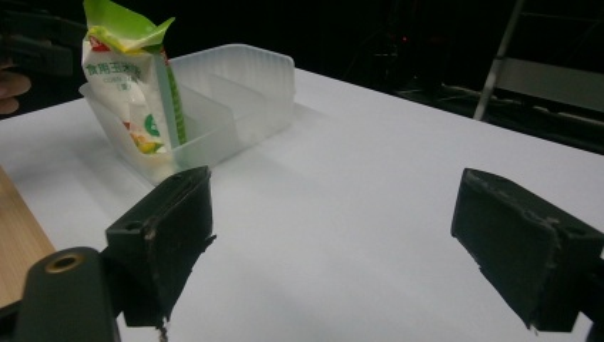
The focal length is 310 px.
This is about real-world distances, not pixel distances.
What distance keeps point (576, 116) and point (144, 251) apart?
233.7 cm

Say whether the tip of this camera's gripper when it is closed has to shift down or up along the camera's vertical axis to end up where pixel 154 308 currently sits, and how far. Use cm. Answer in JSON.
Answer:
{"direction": "down", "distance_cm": 2.4}

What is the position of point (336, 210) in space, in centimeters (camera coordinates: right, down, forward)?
(3.6, 4.1, 31.9)

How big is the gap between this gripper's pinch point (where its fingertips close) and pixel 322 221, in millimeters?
200

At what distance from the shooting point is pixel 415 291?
9.70 inches

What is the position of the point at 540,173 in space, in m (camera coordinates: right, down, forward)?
(0.285, 0.003, 0.366)

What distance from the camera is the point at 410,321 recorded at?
0.745 feet

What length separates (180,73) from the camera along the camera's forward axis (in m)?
0.428

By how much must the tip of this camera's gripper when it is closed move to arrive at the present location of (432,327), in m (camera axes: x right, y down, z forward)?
(0.086, 0.107, 0.111)

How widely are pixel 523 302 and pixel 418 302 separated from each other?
18.6cm

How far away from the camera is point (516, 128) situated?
1.686 m

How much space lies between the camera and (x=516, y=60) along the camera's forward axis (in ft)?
4.775

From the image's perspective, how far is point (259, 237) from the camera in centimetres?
29.1

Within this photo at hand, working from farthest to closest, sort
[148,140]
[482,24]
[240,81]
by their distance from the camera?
[482,24], [240,81], [148,140]

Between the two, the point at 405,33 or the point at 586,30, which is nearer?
the point at 586,30

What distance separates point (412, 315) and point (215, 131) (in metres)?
0.261

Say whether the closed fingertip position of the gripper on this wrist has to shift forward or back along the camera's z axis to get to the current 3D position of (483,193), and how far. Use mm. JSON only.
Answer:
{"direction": "back", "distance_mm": 29}

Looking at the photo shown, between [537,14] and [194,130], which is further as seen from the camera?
[537,14]

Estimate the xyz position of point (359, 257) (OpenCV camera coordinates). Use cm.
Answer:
(5.1, 7.6, 27.3)

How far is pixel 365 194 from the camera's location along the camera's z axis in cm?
33.9

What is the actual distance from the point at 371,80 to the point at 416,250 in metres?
1.719

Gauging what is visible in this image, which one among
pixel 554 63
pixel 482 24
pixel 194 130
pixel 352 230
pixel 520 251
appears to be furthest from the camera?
pixel 482 24

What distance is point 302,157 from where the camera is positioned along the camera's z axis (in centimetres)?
39.5

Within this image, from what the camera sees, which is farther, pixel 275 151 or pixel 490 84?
pixel 490 84

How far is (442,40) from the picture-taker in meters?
1.928

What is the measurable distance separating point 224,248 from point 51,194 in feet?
0.720

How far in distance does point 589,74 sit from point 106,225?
5.985 ft
